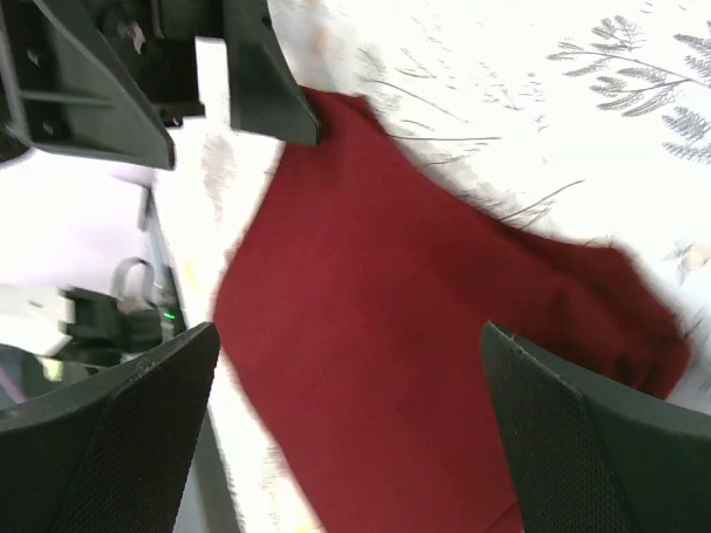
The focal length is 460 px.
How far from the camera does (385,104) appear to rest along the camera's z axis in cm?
24.6

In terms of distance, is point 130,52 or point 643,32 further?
point 130,52

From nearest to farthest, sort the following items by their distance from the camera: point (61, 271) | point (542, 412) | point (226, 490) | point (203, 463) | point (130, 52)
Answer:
point (542, 412), point (130, 52), point (226, 490), point (203, 463), point (61, 271)

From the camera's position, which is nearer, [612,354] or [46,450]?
[46,450]

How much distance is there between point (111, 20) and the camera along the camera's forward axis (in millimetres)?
230

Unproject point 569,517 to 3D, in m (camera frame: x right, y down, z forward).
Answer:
(0.042, 0.049, 0.088)

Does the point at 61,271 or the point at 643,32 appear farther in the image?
the point at 61,271

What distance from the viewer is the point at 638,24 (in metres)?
0.142

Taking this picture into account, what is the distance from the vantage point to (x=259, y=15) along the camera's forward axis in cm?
26.3

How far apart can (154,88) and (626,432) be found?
0.282 m

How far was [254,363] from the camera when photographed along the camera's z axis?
1.079ft

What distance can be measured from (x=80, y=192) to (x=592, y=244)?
0.787 metres

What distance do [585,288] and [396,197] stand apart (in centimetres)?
9.8

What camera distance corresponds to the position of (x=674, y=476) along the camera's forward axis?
2.33 inches

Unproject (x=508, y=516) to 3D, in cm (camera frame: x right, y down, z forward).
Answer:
(5.5, 9.0, 16.4)

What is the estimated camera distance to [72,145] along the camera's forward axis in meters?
0.205

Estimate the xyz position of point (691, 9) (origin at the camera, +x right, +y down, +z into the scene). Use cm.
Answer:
(9.5, -7.2, 13.0)

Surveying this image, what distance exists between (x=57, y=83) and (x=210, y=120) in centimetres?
31.9

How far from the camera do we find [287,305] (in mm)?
298

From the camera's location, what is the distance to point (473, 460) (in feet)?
0.576

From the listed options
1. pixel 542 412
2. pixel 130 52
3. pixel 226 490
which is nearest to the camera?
pixel 542 412

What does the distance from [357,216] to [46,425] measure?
0.613 feet
